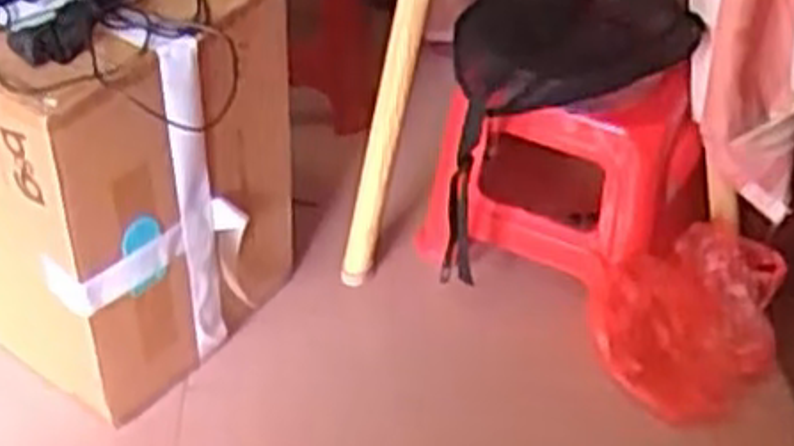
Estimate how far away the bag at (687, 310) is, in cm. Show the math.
Opposite edges: (695, 223), (693, 422)
Physical size: about 22.8 cm
Apparent size = sqrt((695 - 693)^2 + (422 - 223)^2) = 199 px
Focal length: about 1220 px
Distance = focal length * physical size / apparent size = 1220 * 22.8 / 199 = 139.8 cm
